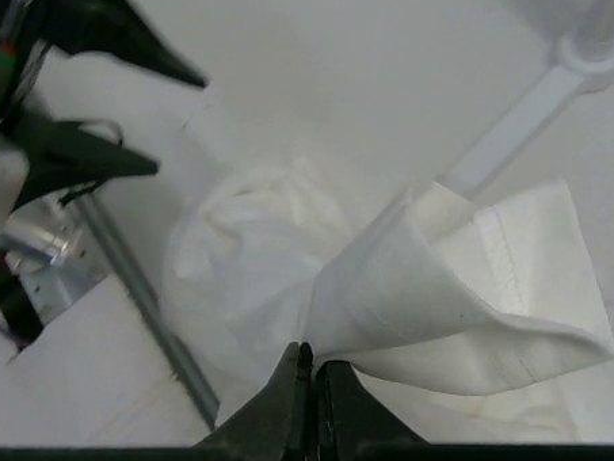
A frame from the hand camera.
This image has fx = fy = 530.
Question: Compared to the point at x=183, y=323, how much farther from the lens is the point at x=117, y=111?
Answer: 0.134 m

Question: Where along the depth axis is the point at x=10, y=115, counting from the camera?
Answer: 0.272 m

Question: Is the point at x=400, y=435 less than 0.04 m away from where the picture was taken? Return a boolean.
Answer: false

